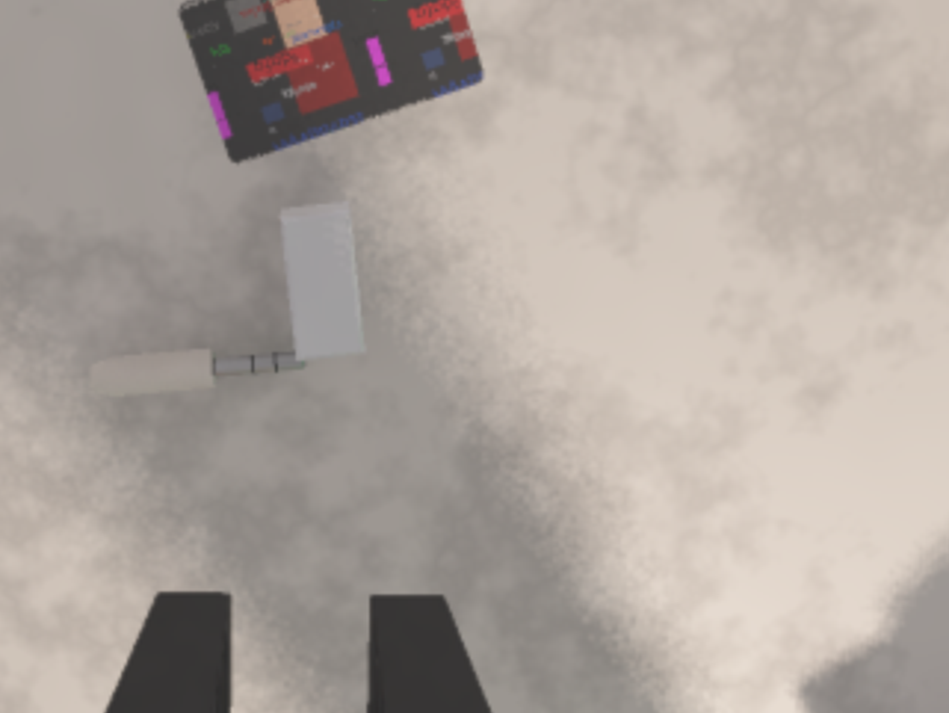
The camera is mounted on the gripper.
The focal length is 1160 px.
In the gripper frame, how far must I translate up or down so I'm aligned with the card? up 5.9 cm
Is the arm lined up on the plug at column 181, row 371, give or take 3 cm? no
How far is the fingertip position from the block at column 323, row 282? 24.7 cm
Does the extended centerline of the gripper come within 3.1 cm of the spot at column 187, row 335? no
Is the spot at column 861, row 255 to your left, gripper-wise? no
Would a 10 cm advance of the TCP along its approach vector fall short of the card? yes
